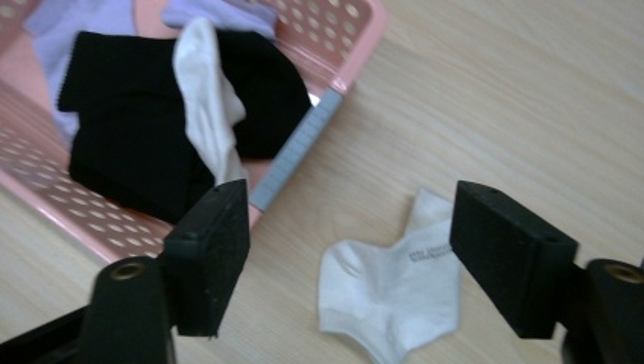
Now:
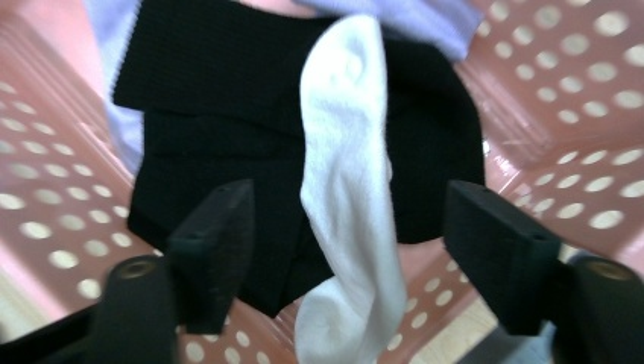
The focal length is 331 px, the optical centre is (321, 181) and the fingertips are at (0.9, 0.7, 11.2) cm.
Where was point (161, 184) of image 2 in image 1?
[90, 141]
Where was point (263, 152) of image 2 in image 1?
[158, 111]
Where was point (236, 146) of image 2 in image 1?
[140, 110]
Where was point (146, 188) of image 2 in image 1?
[81, 144]
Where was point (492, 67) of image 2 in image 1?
[300, 40]
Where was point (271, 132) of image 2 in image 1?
[162, 99]
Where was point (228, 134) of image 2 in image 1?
[134, 104]
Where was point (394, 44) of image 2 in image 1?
[229, 34]
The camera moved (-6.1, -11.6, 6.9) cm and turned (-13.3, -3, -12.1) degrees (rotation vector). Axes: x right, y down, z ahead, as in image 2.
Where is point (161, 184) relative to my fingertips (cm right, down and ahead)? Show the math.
Same point in image 1: (90, 141)
Lens distortion: small
Without the rotation = (90, 141) rotated by (13.3, 3, 12.1) degrees = (121, 14)
Parallax in y = 14 - 184 = -170 px
Pixels from centre = 14 - 181 = -167 px
Depth = (focal length × move down - pixels from centre × move ahead) / parallax = (331 × (-11.6) - (-167) × 6.9) / (-170) = (-3839.6 - (-1152.3)) / (-170) = -2687.3 / (-170) = 15.8 cm
Right of the camera = (x - centre x) × depth / focal length = (161 - 321) × 15.8 / 331 = -7.6 cm
Down from the camera = (y - centre y) × depth / focal length = (184 - 181) × 15.8 / 331 = 0.1 cm
Offset = (right, down, depth) - fingertips = (-7.6, 0.1, 15.8) - (0.9, 0.7, 11.2) = (-8.5, -0.6, 4.6) cm
Between the fingers? no
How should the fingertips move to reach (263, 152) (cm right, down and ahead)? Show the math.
Same point in image 1: (158, 111)
Lens distortion: small
Without the rotation = (158, 111) rotated by (13.3, 3, 12.1) degrees = (193, -6)
Parallax in y = -6 - 152 = -158 px
Pixels from centre = -6 - 181 = -187 px
Depth = (focal length × move down - pixels from centre × move ahead) / parallax = (331 × (-11.6) - (-187) × 6.9) / (-158) = (-3839.6 - (-1290.3)) / (-158) = -2549.3 / (-158) = 16.1 cm
Right of the camera = (x - centre x) × depth / focal length = (263 - 321) × 16.1 / 331 = -2.8 cm
Down from the camera = (y - centre y) × depth / focal length = (152 - 181) × 16.1 / 331 = -1.4 cm
Offset = (right, down, depth) - fingertips = (-2.8, -1.4, 16.1) - (0.9, 0.7, 11.2) = (-3.7, -2.1, 4.9) cm
Between the fingers? no
